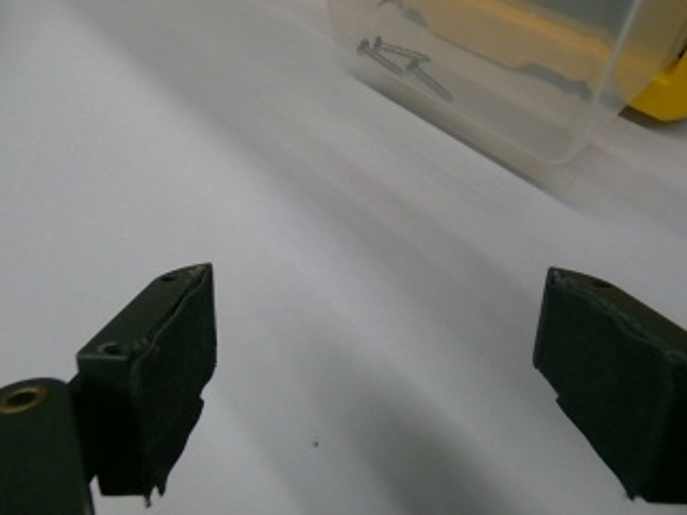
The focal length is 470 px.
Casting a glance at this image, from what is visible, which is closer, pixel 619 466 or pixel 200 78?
pixel 619 466

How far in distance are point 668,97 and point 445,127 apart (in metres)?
0.081

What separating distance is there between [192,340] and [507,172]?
146 mm

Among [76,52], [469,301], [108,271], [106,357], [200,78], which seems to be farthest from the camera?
[76,52]

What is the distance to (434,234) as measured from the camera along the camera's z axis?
0.576ft

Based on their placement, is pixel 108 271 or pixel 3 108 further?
pixel 3 108

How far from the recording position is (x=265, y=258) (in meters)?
0.181

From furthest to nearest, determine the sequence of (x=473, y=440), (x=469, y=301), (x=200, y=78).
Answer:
(x=200, y=78)
(x=469, y=301)
(x=473, y=440)

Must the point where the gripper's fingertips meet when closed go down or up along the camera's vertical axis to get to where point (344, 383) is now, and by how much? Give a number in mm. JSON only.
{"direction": "down", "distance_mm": 34}

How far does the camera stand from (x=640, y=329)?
73 mm

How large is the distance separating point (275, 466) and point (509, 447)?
69mm

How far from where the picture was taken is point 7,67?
0.280 metres

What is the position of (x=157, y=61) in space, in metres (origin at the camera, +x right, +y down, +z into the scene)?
(-0.105, -0.111, 0.259)

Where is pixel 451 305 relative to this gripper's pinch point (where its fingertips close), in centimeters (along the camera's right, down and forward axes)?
(3.1, 1.0, 4.8)

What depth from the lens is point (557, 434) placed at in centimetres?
13.6

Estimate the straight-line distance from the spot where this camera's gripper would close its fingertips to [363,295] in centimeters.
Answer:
5.5

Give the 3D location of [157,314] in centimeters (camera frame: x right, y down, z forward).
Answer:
(-3.0, 0.9, 7.5)

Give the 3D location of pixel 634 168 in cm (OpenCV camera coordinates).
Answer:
(11.0, -3.4, 17.9)

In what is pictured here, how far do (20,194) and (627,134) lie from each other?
10.69 inches

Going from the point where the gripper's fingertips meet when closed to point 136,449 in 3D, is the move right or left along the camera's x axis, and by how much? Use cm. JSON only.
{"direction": "left", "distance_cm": 3.5}

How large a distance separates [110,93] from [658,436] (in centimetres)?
27.6

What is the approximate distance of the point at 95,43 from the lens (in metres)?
0.278

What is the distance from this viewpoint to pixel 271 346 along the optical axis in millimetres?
162

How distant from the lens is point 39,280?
0.191 m

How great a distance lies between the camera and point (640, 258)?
16.0 cm

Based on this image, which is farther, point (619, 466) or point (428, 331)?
point (428, 331)

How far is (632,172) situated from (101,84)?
26.4cm
